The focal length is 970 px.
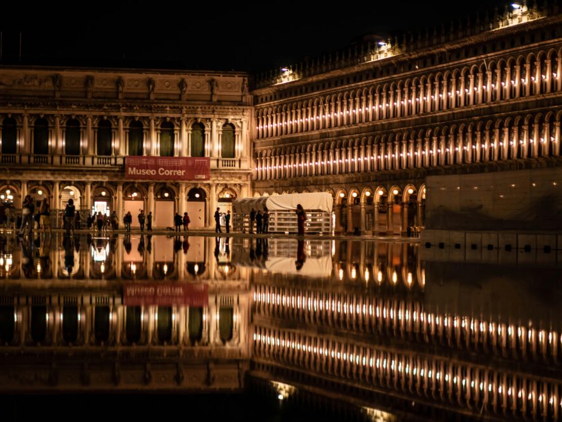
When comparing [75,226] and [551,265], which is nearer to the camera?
[551,265]

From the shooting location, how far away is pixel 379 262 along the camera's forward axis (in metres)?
23.7

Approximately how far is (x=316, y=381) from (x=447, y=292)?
786 centimetres

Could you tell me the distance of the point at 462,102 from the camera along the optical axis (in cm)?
6598

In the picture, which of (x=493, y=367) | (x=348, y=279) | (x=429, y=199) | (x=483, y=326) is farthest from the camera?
(x=429, y=199)

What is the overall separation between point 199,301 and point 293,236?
40.9 metres

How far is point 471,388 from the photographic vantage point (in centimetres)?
640

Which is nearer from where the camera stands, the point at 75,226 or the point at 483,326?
the point at 483,326

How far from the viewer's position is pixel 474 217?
1278 inches

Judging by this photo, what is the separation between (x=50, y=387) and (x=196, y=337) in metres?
2.80

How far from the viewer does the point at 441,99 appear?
6790cm

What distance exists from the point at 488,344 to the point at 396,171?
63.3 m

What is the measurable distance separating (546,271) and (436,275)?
3459mm

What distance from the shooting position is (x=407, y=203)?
69.8 m

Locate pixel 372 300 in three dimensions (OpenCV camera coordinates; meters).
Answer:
(1.20, 1.17, 12.73)

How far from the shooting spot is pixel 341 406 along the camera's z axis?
5.66 metres

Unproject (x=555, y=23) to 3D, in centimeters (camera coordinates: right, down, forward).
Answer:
(1643, -1123, 5856)

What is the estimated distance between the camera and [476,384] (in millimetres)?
6556

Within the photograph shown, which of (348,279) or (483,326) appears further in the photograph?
(348,279)

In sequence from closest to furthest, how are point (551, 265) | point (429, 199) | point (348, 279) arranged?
1. point (348, 279)
2. point (551, 265)
3. point (429, 199)

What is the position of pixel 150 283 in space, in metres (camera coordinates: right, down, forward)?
(-1.99, 1.11, 14.91)

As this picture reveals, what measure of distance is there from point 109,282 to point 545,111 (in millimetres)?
48626

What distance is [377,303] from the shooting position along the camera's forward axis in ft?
40.3
